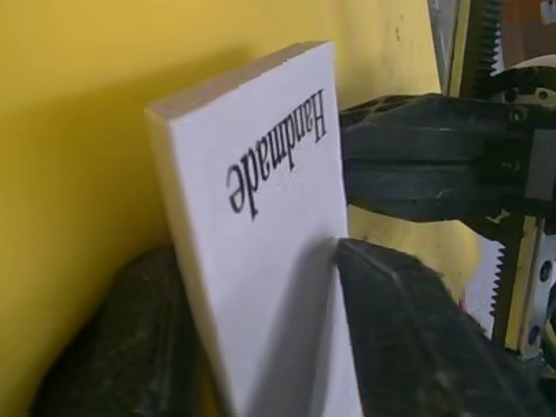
**Question:** Is the matchbox at (267, 228) more distant from the camera than 100 mm?
(A) Yes
(B) No
**Answer:** B

**Question:** Is the spot at pixel (73, 148) more distant from the camera than 100 mm?
(A) No
(B) Yes
**Answer:** A

**Question:** Is the spot at pixel (129, 286) more distant from the camera than 46 mm?
(A) Yes
(B) No
**Answer:** A

**Question:** Is the spot at pixel (321, 301) more distant from the camera than 60 mm?
(A) Yes
(B) No
**Answer:** A

